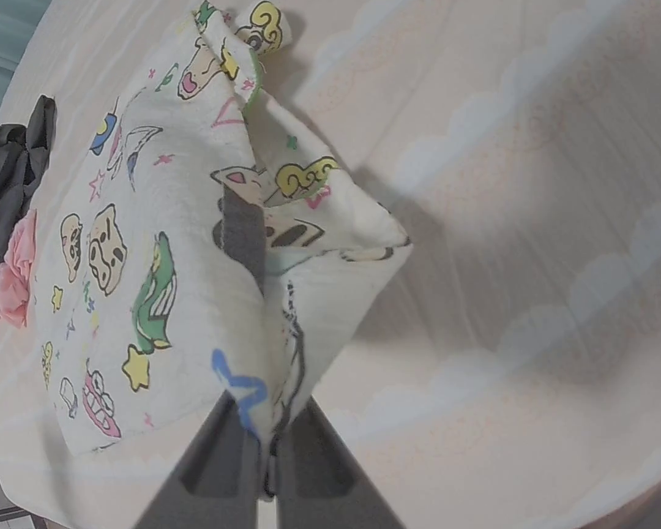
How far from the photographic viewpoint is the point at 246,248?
97 millimetres

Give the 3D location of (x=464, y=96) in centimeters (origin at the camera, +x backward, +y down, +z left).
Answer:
(-11.7, -6.5, -5.8)

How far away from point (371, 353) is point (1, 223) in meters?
0.544

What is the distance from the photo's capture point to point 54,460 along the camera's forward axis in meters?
0.277

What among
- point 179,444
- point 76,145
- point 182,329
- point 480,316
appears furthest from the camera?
point 76,145

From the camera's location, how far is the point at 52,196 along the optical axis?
0.958ft

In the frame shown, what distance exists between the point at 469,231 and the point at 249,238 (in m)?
0.080

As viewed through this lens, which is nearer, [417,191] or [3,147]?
[417,191]

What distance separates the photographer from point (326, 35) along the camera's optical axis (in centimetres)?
14.2

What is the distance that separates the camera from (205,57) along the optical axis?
13.2cm

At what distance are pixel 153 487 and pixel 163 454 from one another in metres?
0.041

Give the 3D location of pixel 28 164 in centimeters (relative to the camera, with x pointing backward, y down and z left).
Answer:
(-33.4, -14.2, 46.7)

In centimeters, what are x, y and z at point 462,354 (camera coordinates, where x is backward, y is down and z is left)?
(-11.6, 3.3, -4.9)

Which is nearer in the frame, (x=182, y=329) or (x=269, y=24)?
(x=182, y=329)

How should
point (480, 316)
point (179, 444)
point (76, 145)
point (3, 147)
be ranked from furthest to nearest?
point (3, 147) → point (76, 145) → point (179, 444) → point (480, 316)

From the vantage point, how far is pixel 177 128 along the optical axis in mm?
121

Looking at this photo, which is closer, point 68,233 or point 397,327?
point 397,327

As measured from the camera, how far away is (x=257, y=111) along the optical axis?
0.485 feet

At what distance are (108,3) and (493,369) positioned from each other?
0.566 m

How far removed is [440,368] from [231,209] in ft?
0.311

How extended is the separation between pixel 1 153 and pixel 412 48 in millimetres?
586

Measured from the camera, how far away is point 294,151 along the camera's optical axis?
0.477 feet

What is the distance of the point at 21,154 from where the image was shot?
0.335m
